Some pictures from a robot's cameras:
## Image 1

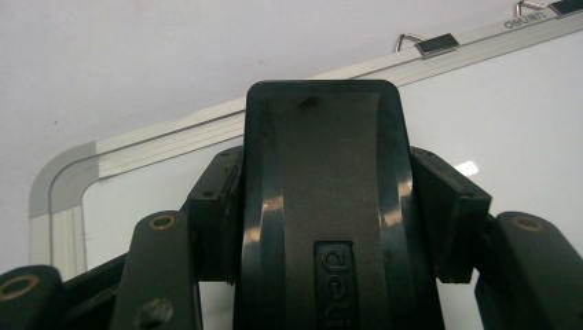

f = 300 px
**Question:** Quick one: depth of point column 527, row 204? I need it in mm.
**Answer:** 112

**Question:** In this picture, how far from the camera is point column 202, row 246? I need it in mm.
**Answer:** 69

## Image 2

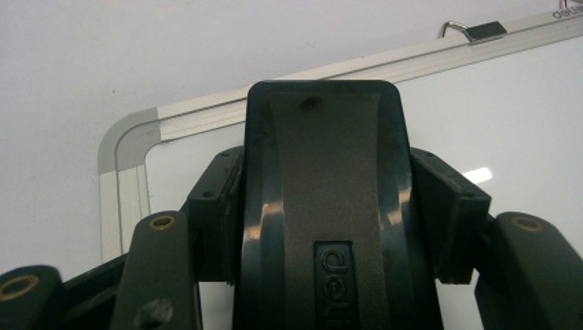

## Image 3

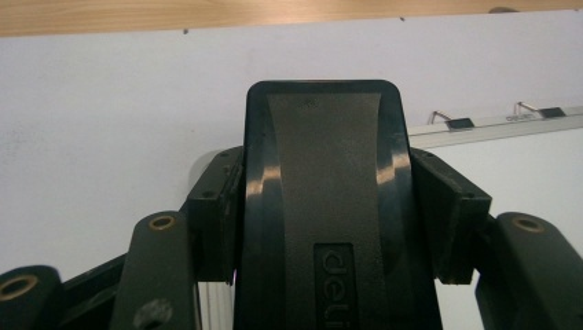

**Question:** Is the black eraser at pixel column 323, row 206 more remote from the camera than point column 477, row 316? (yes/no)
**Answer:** no

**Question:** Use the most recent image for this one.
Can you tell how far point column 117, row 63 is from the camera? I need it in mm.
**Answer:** 228

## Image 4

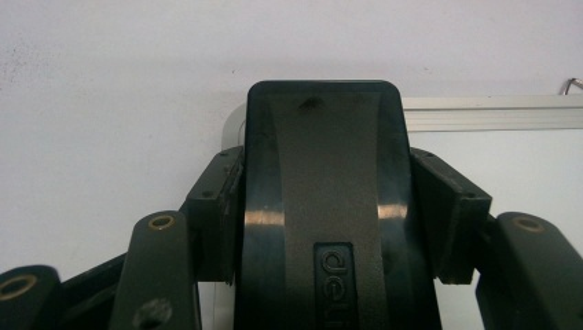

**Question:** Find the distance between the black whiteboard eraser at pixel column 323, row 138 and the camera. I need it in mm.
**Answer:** 87

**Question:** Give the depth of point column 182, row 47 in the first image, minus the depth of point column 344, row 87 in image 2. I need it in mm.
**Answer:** 61

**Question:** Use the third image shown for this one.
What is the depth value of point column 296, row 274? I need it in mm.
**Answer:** 70

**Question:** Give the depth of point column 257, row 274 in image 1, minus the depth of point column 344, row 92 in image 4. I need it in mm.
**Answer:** -23

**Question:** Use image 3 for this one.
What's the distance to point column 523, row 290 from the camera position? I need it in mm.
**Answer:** 50

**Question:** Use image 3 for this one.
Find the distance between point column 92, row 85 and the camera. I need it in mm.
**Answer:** 215

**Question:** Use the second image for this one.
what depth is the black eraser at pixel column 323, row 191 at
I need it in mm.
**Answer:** 80

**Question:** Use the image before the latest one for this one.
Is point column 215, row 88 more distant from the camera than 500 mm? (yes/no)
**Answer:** no

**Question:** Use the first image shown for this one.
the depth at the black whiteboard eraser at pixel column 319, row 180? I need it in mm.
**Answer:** 81

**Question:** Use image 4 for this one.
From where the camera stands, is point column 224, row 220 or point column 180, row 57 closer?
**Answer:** point column 224, row 220

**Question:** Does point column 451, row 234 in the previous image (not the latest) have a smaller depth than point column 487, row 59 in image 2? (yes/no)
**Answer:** yes

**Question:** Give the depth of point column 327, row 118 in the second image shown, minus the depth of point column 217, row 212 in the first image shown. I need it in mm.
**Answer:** 24

